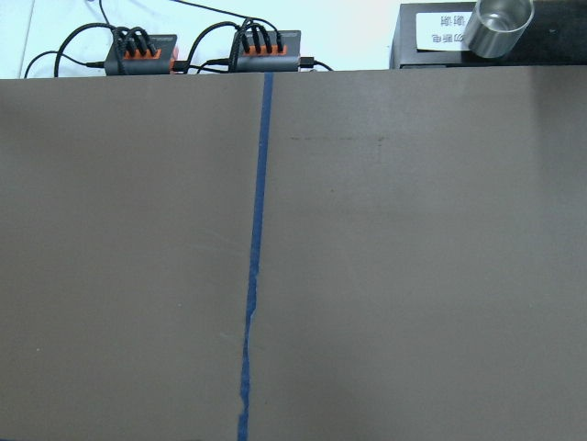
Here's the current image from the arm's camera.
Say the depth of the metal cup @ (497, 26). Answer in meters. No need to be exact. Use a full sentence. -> The metal cup @ (497, 26) is at a depth of 0.45 m.
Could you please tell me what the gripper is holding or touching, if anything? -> No gripper can be seen in the photo, and nothing appears to be held.
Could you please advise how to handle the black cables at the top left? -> Move them gently and avoid pulling on them, so that nothing comes unplugged.
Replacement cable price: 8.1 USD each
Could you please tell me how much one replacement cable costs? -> 8.1 USD
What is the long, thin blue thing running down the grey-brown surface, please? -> It looks like a strip of blue tape or a painted line.
